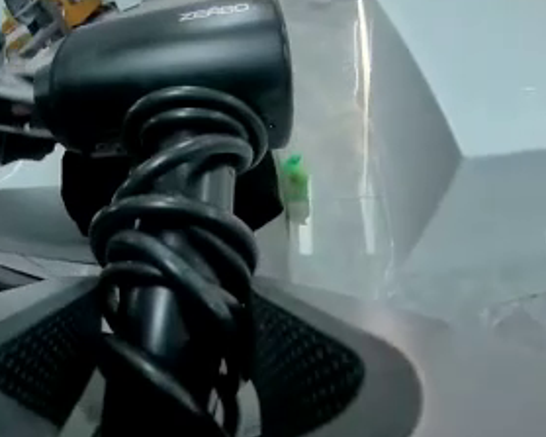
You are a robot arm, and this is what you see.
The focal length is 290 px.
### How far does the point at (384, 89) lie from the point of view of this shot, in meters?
Around 0.939m.

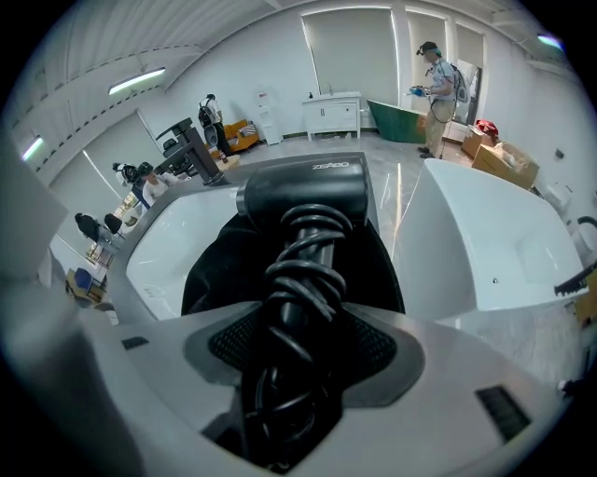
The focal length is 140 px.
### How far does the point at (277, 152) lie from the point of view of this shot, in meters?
Around 2.459m.

